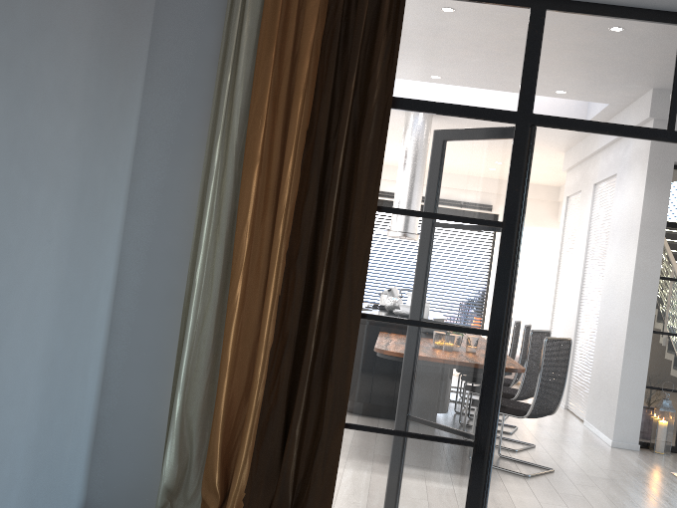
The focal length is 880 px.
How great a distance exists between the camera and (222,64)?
3992 millimetres

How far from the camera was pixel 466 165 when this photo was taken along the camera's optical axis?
13.7 feet

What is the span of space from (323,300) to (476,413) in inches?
37.1

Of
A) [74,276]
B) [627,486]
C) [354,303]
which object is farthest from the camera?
[627,486]

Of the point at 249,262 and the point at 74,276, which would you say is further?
the point at 249,262

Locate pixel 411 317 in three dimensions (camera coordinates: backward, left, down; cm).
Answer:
(-417, -35, 30)

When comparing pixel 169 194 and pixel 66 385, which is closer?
pixel 66 385

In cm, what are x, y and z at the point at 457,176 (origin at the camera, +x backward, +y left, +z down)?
(-417, -56, -36)

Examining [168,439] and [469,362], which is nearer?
[168,439]

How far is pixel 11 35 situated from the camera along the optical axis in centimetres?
271

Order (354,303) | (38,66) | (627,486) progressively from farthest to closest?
1. (627,486)
2. (354,303)
3. (38,66)

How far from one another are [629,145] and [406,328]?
225 inches

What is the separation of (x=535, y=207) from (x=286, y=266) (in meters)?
13.3

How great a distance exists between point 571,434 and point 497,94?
5.30 m

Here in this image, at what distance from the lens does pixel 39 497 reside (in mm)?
3457

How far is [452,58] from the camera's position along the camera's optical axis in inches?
165

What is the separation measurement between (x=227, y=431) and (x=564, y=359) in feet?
11.5

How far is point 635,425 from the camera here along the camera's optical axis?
26.8ft

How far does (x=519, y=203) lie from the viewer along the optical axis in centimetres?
413

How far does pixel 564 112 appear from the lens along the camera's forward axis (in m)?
4.14

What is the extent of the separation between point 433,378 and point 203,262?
1.20 m

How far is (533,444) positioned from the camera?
7640 mm

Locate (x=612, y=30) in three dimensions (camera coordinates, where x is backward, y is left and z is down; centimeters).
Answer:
(-414, -129, -105)
